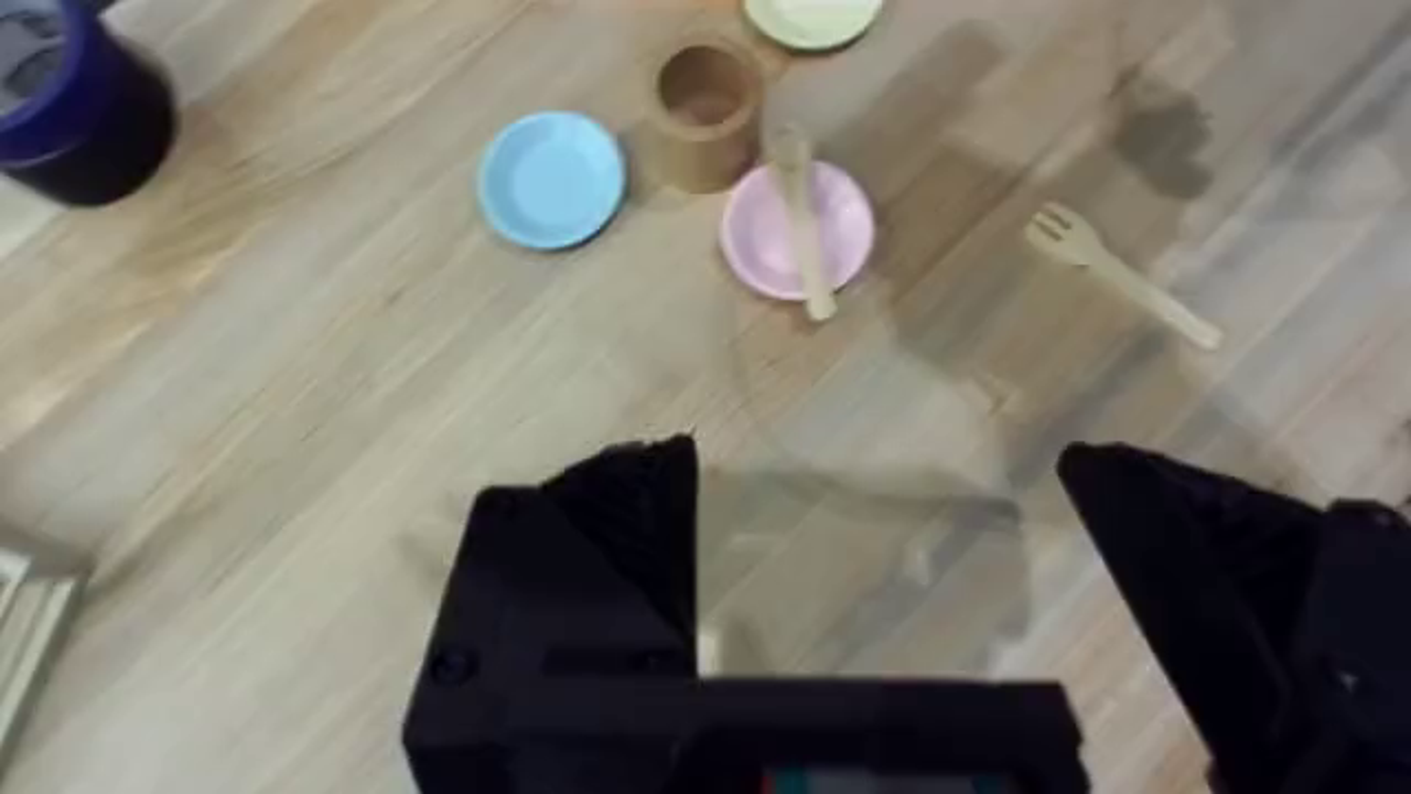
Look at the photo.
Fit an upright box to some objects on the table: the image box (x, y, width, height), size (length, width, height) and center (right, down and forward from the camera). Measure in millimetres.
1. brown cup: [644, 35, 119, 159], [60, 57, 57], [-1, -142, 420] mm

